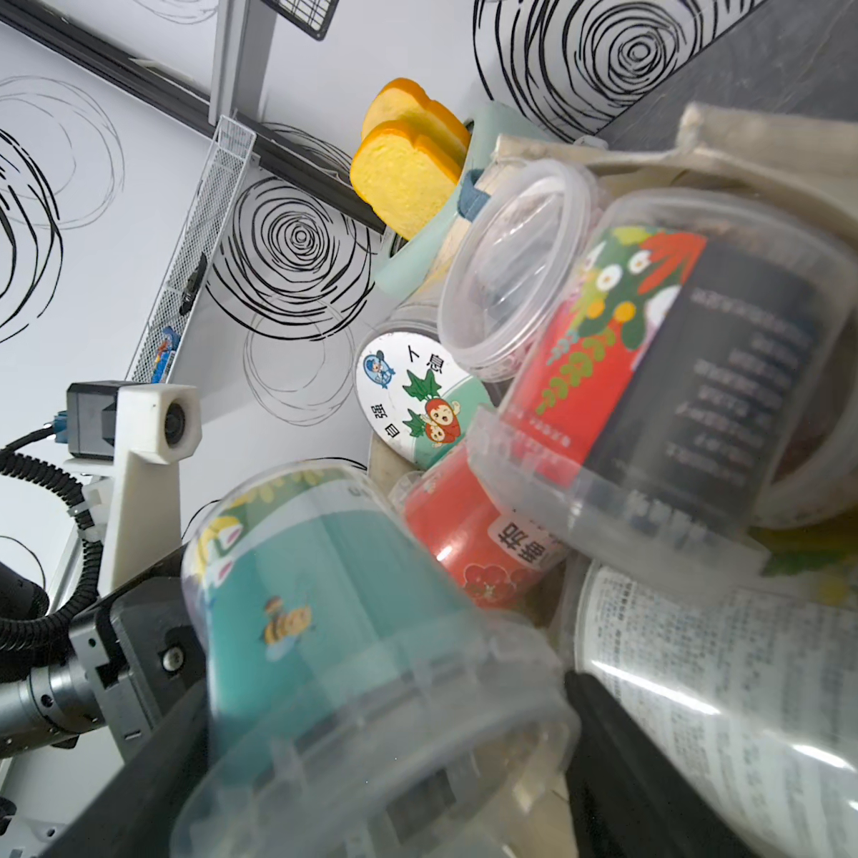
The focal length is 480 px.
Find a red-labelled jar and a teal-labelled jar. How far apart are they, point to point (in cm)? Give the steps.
Red-labelled jar: at (496, 552), depth ≈ 16.3 cm
Teal-labelled jar: at (315, 576), depth ≈ 8.5 cm
Offset across the image ≈ 5.1 cm
Depth offset = 16.3 - 8.5 = 7.8 cm
Straight-line distance = √(offset across the image² + depth offset²) = √(5.1² + 7.8²) = 9.3 cm
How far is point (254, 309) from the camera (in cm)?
77.7
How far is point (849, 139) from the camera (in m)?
0.134
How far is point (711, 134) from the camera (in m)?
0.118
